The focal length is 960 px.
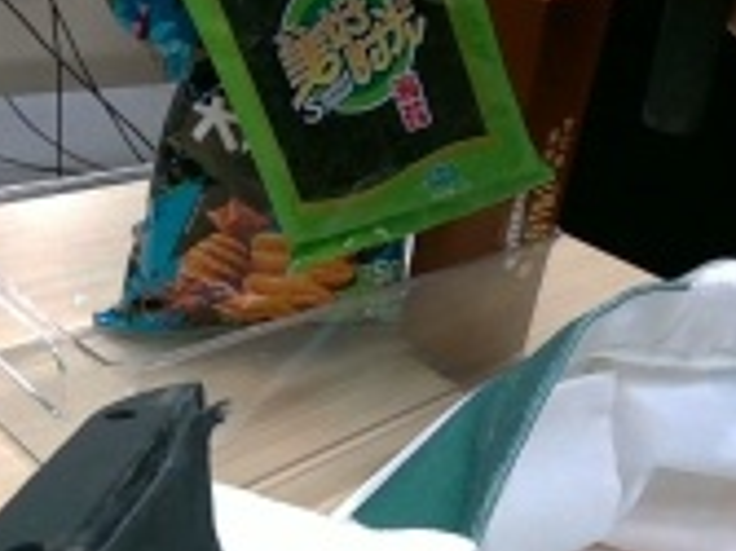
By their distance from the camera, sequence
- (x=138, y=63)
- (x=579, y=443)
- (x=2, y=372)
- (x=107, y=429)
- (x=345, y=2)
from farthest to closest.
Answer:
(x=138, y=63), (x=2, y=372), (x=345, y=2), (x=579, y=443), (x=107, y=429)

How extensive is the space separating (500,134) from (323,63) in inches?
2.77

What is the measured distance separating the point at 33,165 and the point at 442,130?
2134mm

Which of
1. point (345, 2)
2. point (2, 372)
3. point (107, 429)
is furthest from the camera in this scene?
point (2, 372)

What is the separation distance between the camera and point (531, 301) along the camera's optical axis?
48.8 cm

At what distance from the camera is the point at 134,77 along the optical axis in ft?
6.35

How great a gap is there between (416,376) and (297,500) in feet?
0.31

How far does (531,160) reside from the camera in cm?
37.3

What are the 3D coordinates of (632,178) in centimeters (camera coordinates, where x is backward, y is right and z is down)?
(-133.9, 37.4, -13.5)

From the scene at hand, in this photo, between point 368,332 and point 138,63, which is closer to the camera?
point 368,332

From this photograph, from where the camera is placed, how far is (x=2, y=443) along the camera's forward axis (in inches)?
15.51

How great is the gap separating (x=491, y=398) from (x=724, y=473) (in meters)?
0.12

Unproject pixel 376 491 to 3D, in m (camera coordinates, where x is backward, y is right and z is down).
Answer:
(-0.242, 0.003, 0.056)

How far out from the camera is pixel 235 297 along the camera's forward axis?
0.45m

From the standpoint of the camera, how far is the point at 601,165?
137.8 centimetres

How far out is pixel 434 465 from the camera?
0.782 feet

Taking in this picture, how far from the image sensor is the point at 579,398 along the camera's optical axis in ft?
0.96

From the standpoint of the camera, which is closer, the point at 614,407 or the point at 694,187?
the point at 614,407

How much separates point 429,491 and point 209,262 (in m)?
0.24

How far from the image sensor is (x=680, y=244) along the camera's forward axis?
51.00 inches

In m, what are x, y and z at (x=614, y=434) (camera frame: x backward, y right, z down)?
(-0.305, 0.081, 0.052)

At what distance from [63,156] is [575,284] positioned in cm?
189.1

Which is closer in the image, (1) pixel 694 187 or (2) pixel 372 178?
(2) pixel 372 178
